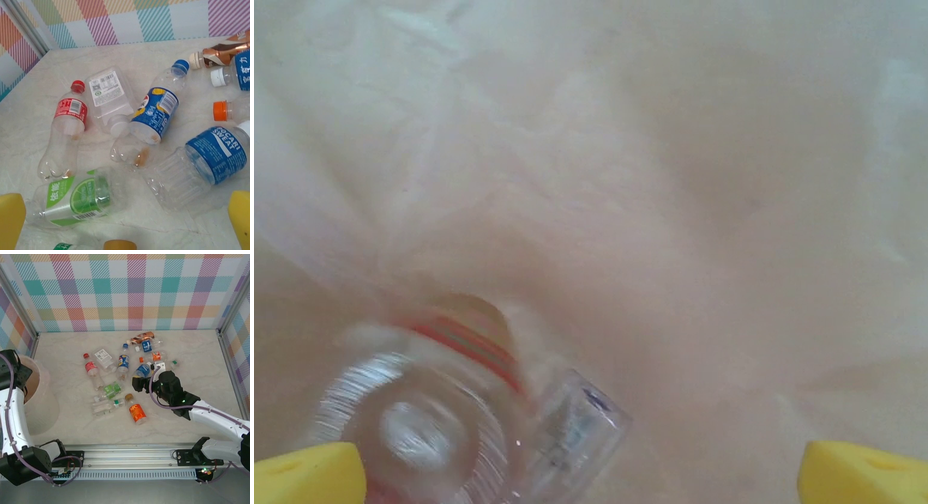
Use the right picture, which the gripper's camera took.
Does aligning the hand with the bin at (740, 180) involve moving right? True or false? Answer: True
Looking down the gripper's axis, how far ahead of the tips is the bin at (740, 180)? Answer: About 0.056m
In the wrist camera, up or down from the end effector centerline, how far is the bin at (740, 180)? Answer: Up 0.044m
